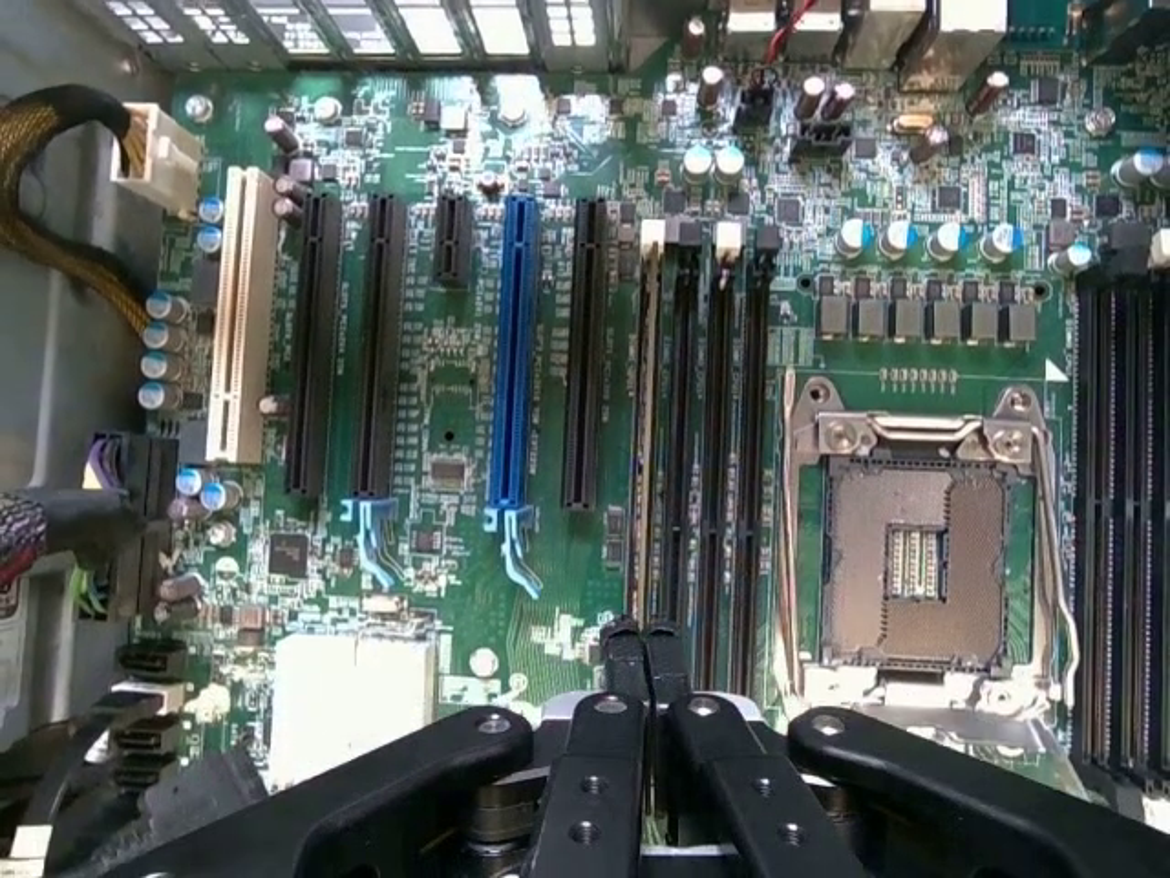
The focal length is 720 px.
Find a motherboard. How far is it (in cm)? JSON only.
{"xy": [691, 339], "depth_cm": 20.7}
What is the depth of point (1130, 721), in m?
0.193
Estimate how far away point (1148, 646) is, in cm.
19.5
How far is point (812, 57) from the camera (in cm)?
21.0
